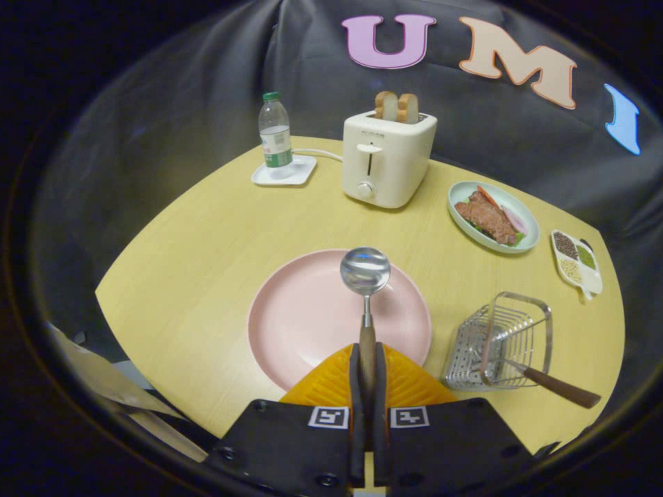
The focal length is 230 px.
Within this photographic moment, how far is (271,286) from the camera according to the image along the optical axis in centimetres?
27.0

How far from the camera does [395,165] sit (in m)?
0.31

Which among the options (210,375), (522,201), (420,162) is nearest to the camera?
(210,375)

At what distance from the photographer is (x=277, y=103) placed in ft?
1.14

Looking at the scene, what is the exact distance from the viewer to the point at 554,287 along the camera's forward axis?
245 mm

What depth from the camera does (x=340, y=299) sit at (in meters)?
0.27

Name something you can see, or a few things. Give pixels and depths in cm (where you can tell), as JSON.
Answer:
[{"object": "small divided dish", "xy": [575, 266]}, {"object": "white toaster", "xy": [386, 160], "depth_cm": 30.9}, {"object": "pink plate", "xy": [301, 314], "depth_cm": 26.2}, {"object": "spoon", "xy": [365, 270], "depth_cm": 20.8}, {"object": "fork", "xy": [556, 388]}, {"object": "water bottle", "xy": [275, 134]}]

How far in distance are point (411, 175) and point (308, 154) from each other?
1.102ft

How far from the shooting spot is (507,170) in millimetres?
475

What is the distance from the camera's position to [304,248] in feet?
1.15

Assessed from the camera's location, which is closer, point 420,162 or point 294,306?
point 294,306

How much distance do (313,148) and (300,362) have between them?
1.986ft

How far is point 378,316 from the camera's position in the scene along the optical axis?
0.26 m

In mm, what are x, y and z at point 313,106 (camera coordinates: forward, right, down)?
(637, -91, -561)

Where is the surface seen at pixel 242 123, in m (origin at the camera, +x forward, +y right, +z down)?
(0.704, -0.374, -0.555)

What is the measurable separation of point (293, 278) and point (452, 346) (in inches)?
8.90

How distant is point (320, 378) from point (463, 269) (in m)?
0.29

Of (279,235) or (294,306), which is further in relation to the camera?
(279,235)
